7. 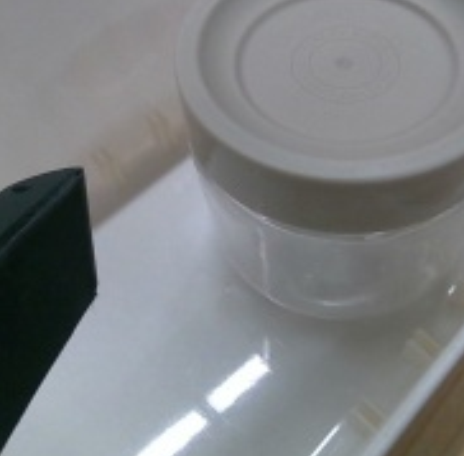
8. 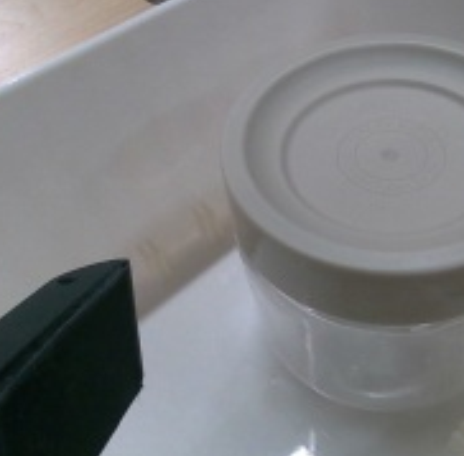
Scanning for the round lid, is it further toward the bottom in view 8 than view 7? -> yes
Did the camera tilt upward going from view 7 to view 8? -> yes
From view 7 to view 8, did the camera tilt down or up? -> up
